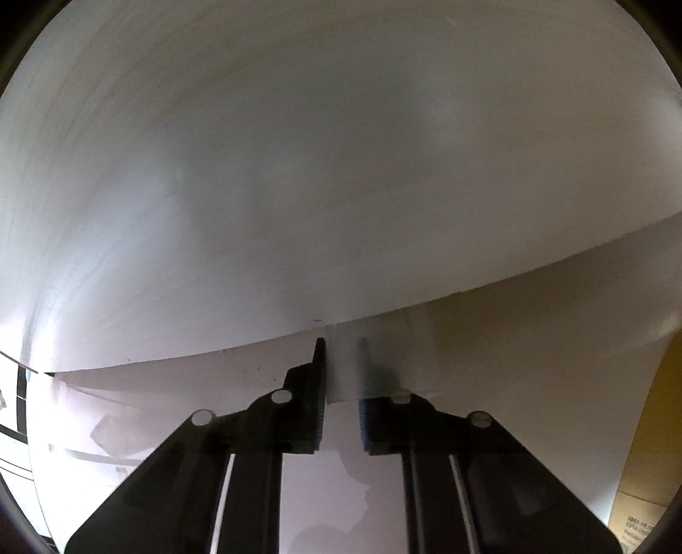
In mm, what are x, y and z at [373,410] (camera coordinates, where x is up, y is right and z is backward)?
(-42, 10, -79)

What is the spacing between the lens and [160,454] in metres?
0.048

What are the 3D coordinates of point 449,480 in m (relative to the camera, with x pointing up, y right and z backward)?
(-0.048, 0.025, -0.046)

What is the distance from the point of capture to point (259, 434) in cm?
6.3

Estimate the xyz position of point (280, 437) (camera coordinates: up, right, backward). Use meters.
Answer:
(-0.047, -0.019, -0.068)

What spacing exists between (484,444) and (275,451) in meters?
0.059

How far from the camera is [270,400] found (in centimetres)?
7.9

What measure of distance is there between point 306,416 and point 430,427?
3.9 cm

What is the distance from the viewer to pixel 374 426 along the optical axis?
72mm

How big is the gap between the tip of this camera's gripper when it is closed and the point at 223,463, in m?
0.082

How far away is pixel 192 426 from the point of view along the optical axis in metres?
0.062

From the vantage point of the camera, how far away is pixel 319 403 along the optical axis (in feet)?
0.280

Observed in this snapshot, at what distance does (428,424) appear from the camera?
67mm

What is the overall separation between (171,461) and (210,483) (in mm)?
12

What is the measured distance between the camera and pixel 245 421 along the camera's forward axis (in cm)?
6.8

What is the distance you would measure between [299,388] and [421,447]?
0.048 metres

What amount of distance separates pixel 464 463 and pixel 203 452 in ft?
0.243

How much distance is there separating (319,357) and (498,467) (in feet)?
0.271

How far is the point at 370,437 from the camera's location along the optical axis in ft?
0.226

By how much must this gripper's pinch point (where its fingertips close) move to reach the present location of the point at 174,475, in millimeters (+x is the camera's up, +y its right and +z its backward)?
(-16, -45, 87)
